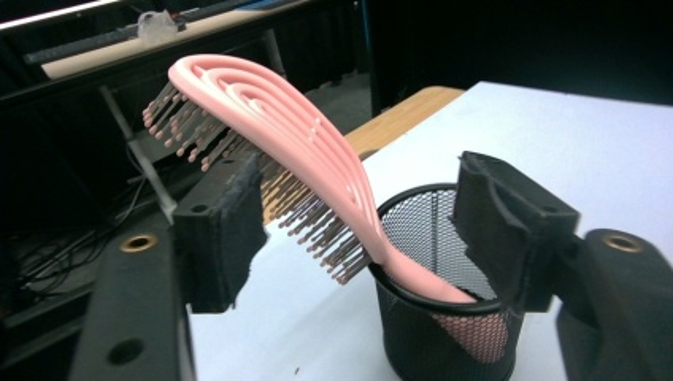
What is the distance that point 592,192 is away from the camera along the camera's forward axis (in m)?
0.318

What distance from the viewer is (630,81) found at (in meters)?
0.814

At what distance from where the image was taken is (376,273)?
0.537ft

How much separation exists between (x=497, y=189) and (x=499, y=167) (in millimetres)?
11

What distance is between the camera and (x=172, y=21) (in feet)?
3.395

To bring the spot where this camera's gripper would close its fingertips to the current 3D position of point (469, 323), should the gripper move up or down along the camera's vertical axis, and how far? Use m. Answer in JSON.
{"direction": "down", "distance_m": 0.052}

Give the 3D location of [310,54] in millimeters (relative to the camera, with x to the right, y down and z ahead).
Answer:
(-161, -887, 2256)

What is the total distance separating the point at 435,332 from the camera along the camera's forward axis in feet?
0.536

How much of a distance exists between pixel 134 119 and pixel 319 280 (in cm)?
146.1

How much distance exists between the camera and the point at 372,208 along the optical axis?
0.561ft

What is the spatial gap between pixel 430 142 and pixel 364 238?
332 millimetres

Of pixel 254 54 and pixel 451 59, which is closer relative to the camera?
pixel 451 59

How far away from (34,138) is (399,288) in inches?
61.11

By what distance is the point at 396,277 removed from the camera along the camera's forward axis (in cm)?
16.4

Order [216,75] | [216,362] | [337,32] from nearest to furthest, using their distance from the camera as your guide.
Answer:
1. [216,75]
2. [216,362]
3. [337,32]

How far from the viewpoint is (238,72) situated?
0.468 ft

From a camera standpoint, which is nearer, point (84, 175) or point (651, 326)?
point (651, 326)

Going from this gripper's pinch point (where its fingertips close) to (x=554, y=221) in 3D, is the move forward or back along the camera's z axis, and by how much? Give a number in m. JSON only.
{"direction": "back", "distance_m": 0.042}

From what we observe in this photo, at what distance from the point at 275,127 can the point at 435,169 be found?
29.7 centimetres

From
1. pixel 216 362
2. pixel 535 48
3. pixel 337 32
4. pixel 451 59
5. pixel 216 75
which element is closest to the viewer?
pixel 216 75

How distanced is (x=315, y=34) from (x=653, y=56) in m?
1.818

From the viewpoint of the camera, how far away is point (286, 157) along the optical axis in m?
0.117

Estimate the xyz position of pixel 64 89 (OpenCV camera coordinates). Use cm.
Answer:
(-62.4, -23.1, 78.6)

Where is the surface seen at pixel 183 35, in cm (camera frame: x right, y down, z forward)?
(-44.8, -45.6, 101.1)

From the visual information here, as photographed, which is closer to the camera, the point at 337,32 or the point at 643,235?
the point at 643,235

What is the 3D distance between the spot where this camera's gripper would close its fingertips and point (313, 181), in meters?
0.022

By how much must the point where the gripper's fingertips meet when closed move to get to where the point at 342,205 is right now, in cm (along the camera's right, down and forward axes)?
(-0.8, -0.1, 1.7)
